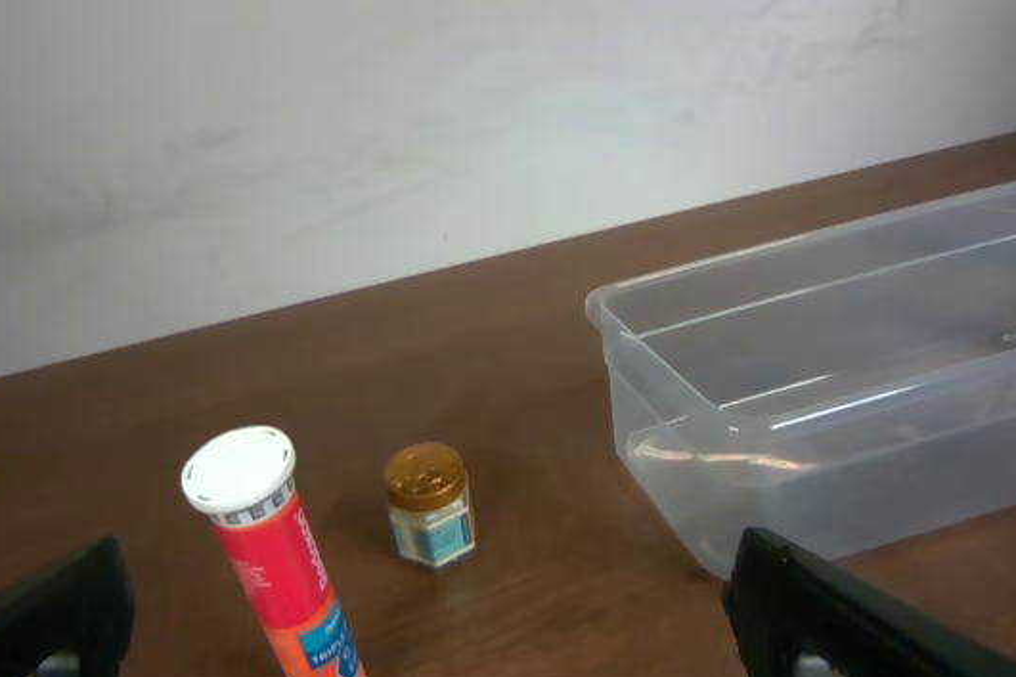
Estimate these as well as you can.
Query: If the robot turned its wrist camera as little as possible so that the white cap at pixel (240, 467) ended up dead centre, would it turn right or left?
Result: left
Query: With sorted(objs, key=lambda o: -o.x), would the white cap at pixel (240, 467) appear before or after a detection at the image's centre column?
Result: after
